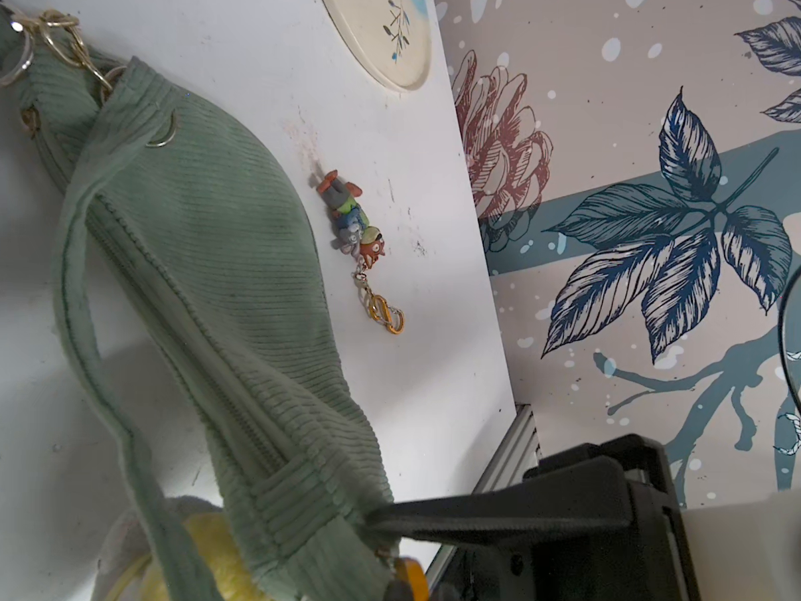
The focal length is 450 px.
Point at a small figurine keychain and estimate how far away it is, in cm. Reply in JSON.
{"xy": [359, 236], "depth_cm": 37.3}
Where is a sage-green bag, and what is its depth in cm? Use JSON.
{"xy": [190, 211], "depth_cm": 21.8}
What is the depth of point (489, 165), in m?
0.690
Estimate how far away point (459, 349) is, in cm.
55.3
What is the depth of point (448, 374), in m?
0.520
